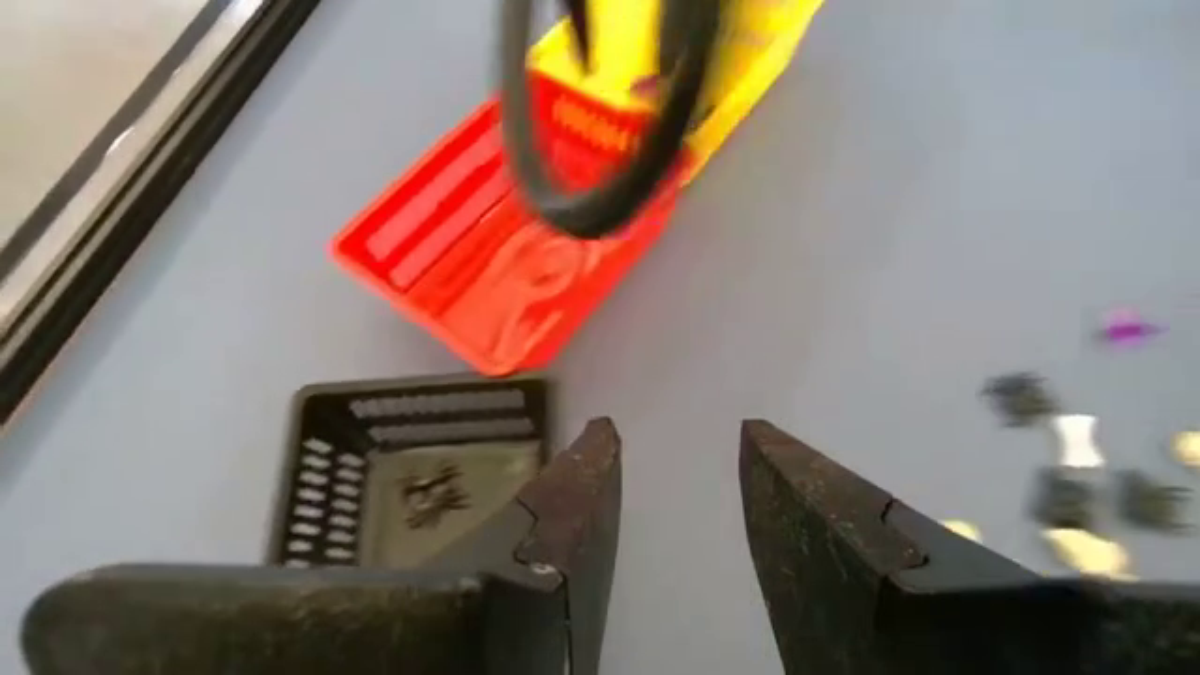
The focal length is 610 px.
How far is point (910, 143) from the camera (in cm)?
36.8
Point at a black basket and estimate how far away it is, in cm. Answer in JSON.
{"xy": [389, 415], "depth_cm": 27.1}
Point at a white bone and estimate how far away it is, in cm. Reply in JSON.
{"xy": [1073, 424], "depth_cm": 28.7}
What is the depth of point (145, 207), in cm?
36.2
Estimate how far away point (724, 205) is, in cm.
35.4
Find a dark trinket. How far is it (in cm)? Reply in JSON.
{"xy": [1019, 394], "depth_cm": 29.5}
